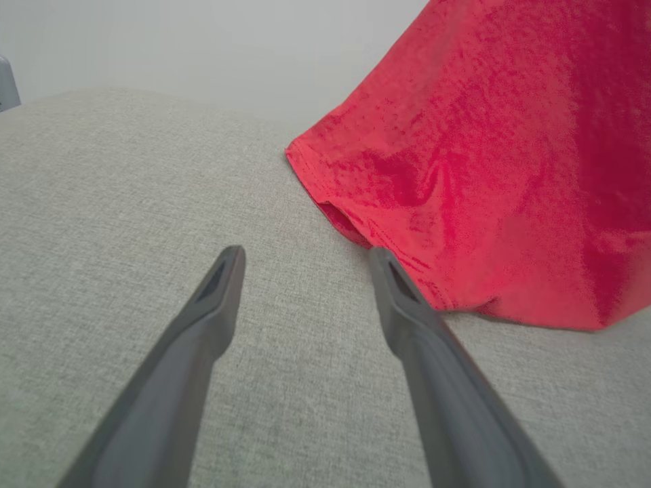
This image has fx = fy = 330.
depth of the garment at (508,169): 22.3 cm
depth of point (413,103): 23.2 cm
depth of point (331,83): 61.8 cm
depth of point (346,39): 57.0 cm
